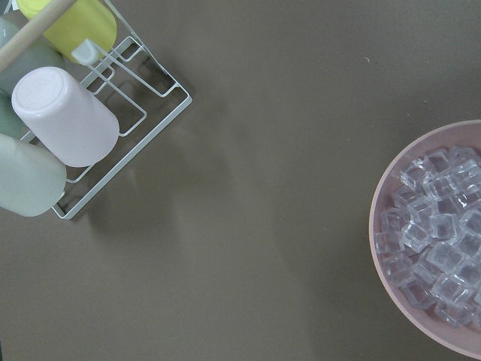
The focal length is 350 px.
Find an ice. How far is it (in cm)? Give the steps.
Location: (443, 225)
Endpoints: (443, 213), (443, 239)
Size in the image = 239 − 213 = 26 px
Real size ≈ 2.4 cm
Distance = focal length × real size ÷ size in the image = 350 × 2.4 ÷ 26 = 32.3 cm
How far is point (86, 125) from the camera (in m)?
0.334
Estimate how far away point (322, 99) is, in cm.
43.1
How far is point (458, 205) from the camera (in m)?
0.331
